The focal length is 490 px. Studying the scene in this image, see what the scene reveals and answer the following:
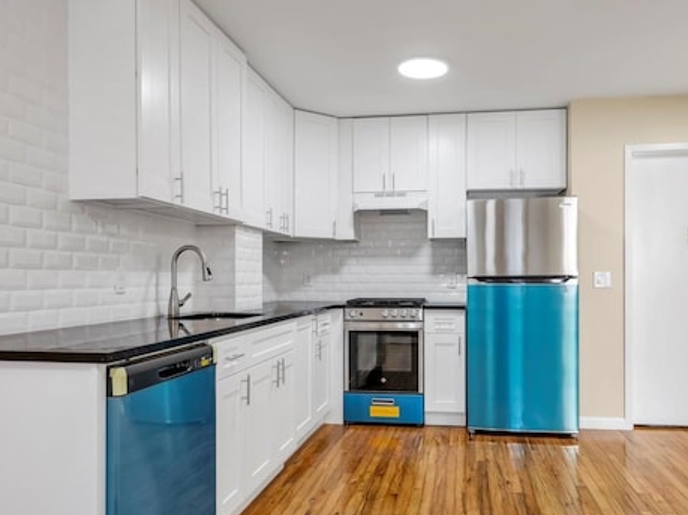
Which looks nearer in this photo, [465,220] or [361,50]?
[361,50]

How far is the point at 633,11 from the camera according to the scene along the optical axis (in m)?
2.35

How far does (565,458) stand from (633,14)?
2528 mm

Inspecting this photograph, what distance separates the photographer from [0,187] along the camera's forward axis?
6.28 feet

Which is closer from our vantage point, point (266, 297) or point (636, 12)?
point (636, 12)

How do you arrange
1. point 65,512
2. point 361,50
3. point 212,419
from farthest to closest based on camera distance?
point 361,50
point 212,419
point 65,512

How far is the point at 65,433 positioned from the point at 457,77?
290 cm

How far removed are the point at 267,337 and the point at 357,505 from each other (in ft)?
3.14

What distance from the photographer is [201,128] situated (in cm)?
255

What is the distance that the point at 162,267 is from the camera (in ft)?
9.25

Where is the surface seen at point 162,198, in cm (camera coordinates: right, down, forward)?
(-78, -25, 223)

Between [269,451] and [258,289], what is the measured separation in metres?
1.21

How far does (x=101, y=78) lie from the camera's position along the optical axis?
7.03 ft

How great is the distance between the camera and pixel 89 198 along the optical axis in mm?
2164

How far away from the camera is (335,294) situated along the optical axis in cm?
440

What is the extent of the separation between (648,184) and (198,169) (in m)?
3.14

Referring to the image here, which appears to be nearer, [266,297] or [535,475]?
[535,475]

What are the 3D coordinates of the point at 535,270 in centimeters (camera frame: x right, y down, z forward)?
(135, 9, 333)

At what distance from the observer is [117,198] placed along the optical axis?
7.00ft

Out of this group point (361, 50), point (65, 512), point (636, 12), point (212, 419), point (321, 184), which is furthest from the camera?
point (321, 184)

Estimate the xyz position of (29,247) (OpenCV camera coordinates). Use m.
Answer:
(-1.21, -0.03, 2.01)

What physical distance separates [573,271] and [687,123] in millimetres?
1394

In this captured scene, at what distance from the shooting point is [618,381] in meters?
3.39
